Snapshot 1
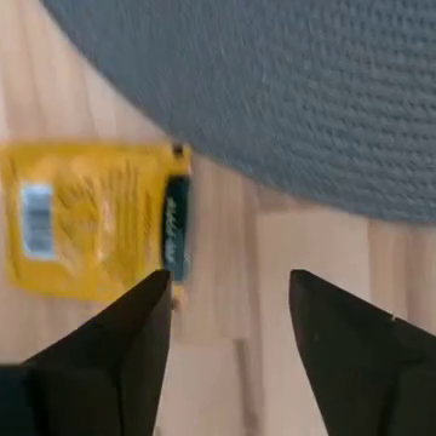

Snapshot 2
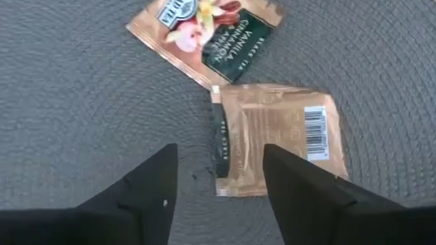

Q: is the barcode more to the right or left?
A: Right.
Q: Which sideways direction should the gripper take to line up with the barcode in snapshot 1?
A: Left.
